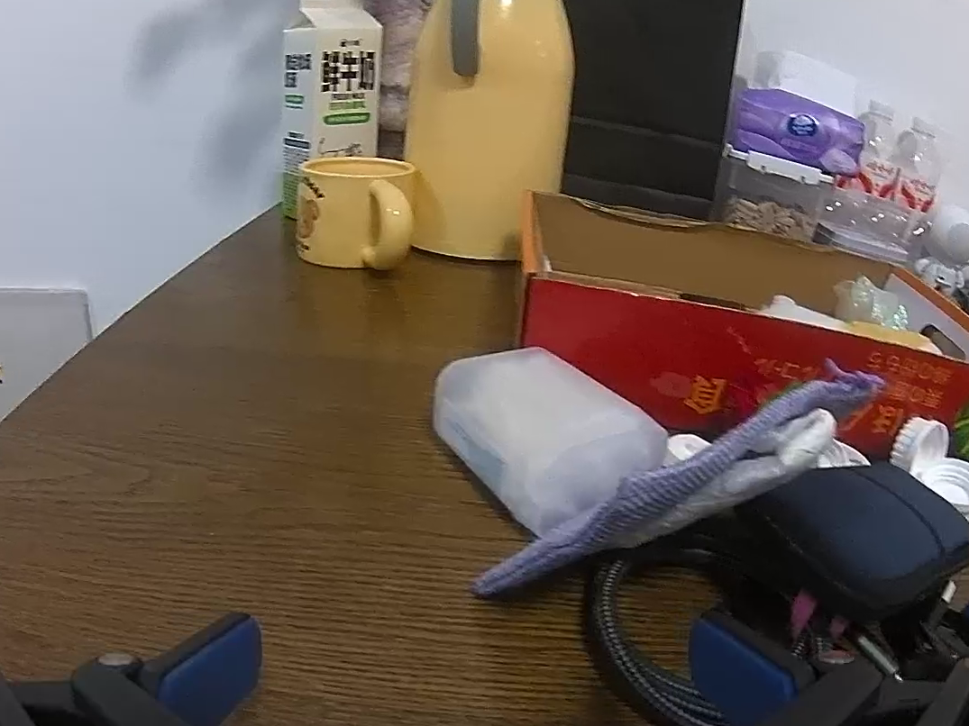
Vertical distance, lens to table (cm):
17
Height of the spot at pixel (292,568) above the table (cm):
0
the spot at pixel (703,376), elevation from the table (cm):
4
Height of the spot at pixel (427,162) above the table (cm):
8
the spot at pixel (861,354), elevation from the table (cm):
6
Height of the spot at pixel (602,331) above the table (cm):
5
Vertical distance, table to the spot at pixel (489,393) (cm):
4
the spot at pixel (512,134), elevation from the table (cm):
11
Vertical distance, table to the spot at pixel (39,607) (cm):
0
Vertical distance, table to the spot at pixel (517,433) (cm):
4
